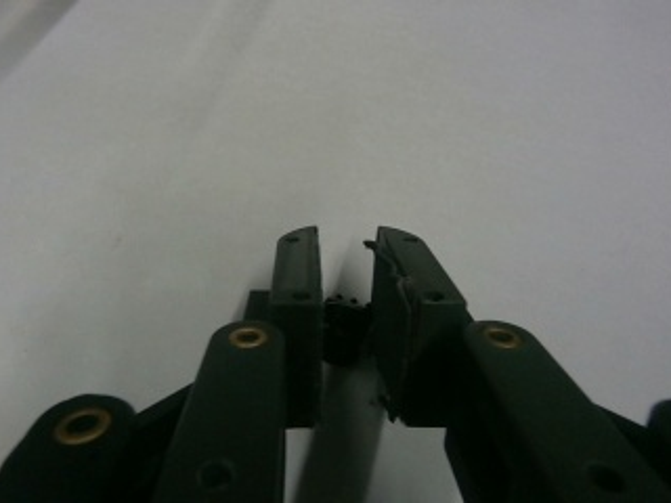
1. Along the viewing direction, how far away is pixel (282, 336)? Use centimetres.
6.8
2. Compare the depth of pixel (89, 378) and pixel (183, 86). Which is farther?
pixel (183, 86)
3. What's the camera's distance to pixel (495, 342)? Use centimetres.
7.1
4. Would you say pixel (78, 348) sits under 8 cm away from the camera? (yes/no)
no
